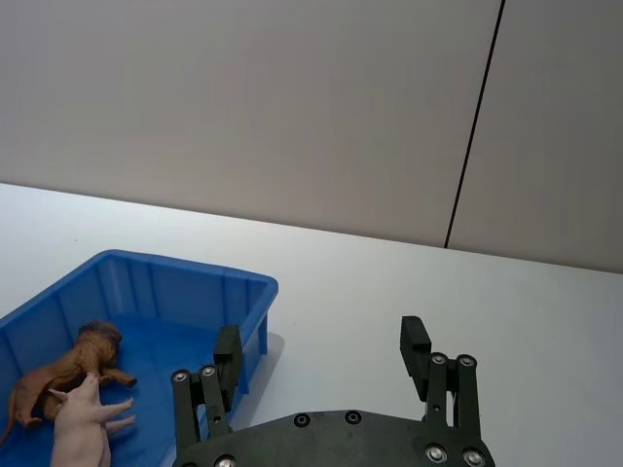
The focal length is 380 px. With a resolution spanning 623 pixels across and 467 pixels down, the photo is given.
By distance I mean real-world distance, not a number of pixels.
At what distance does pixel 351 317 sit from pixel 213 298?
150 mm

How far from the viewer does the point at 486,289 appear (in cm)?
46.7

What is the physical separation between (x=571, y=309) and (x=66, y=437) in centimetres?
50.1

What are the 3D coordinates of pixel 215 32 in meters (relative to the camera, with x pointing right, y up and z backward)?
(-0.123, 0.263, -0.496)

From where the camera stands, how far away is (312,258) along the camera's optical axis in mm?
515

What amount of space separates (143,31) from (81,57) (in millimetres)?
109

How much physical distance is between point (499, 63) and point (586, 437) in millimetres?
386

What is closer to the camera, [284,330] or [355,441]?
[355,441]

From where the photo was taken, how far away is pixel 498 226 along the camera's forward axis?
0.534m

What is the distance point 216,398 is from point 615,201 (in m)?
0.553

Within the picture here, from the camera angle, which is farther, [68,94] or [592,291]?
[68,94]

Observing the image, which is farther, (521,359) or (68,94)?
(68,94)

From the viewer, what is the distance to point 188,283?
35.8cm

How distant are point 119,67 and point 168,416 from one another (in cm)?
47.8

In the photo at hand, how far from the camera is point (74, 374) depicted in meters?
0.294

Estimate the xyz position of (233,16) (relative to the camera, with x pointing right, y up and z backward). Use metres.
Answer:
(-0.097, 0.277, -0.483)

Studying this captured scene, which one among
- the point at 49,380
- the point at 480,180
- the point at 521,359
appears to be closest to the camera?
the point at 49,380

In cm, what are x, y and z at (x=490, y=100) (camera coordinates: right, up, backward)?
(21.9, 16.2, -46.1)

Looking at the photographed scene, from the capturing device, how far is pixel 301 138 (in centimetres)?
53.7

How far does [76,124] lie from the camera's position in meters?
0.594

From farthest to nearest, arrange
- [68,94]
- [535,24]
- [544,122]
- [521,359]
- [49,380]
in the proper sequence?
[68,94]
[544,122]
[535,24]
[521,359]
[49,380]

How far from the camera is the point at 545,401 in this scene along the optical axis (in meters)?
0.331

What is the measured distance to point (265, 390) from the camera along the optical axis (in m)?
0.325
